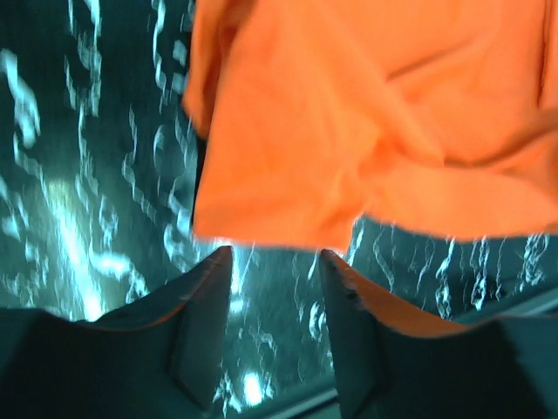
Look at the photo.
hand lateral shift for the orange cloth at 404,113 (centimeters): right by 11
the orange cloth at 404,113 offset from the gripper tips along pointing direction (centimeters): 19
